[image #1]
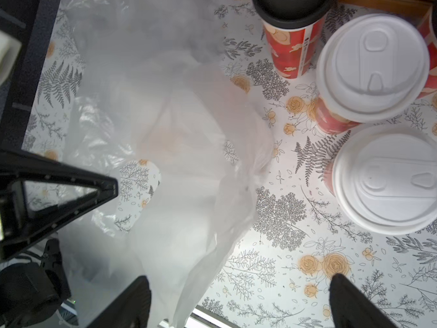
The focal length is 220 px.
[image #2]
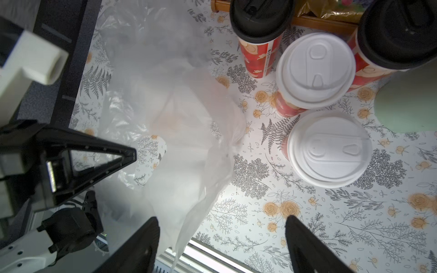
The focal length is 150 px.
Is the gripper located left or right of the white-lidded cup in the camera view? Left.
